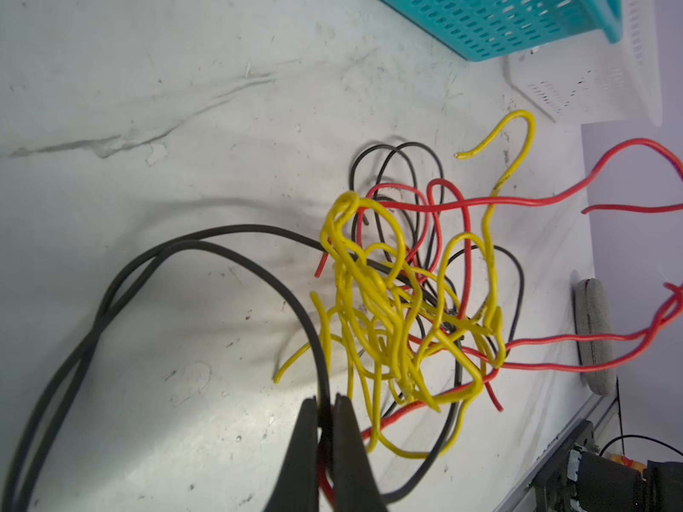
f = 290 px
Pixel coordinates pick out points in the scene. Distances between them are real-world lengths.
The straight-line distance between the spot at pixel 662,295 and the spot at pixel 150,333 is 78.6cm.
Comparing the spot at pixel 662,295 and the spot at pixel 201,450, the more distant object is the spot at pixel 662,295.
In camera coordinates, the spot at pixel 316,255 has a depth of 16.8cm.
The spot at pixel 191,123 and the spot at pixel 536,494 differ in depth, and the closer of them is the spot at pixel 191,123.
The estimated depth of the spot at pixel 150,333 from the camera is 11.5cm.
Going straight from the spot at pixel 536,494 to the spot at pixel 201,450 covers 38.4cm.
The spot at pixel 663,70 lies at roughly 53.9cm from the camera.
